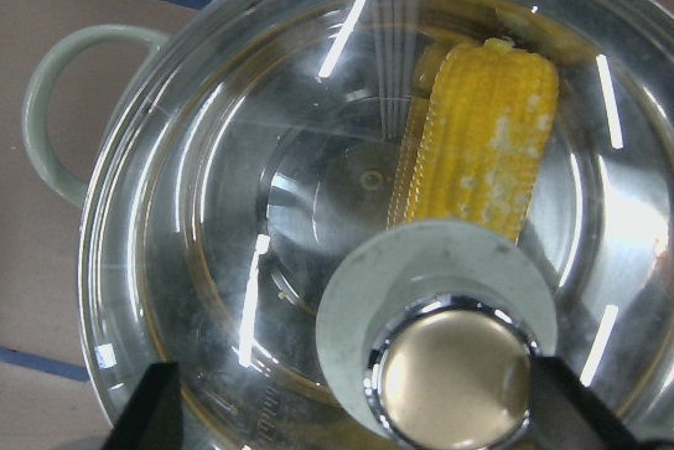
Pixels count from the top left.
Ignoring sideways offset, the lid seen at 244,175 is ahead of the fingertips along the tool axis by 0.12 m.
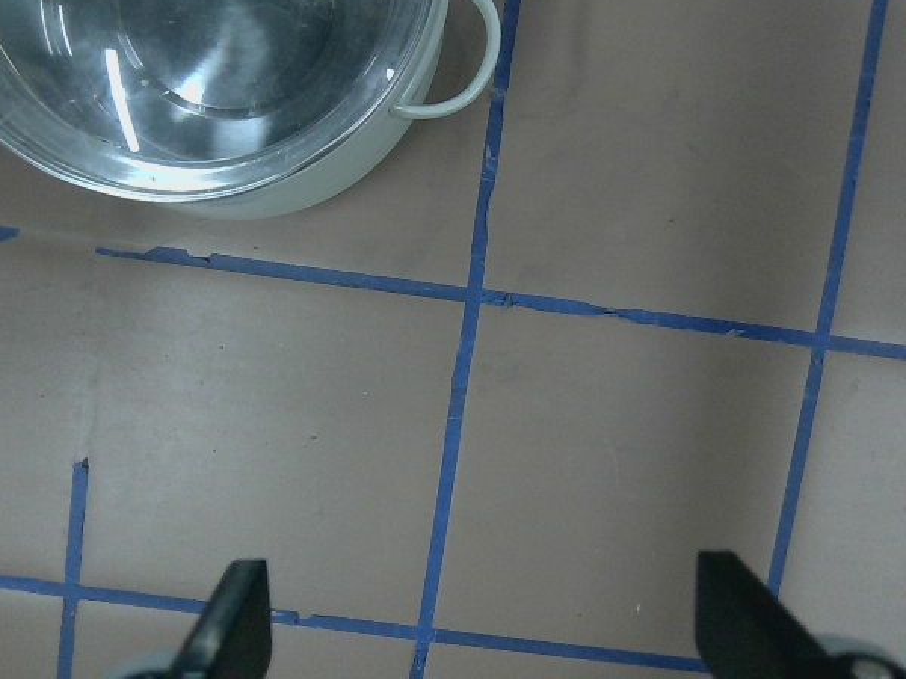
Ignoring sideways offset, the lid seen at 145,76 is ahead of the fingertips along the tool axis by 0.26 m.
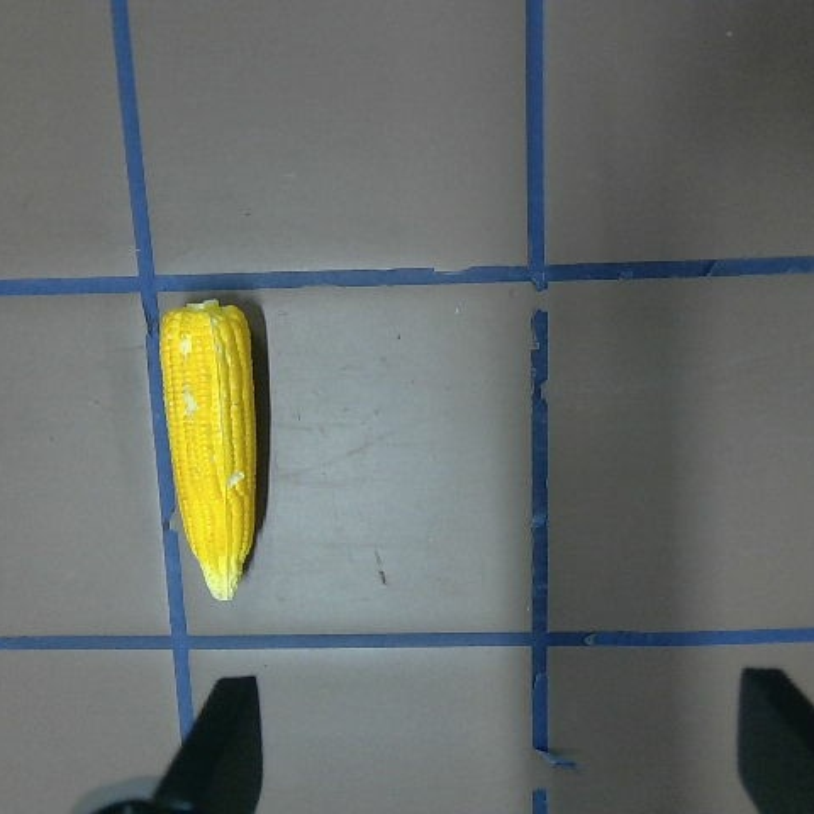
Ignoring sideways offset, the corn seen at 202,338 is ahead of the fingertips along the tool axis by 0.29 m.
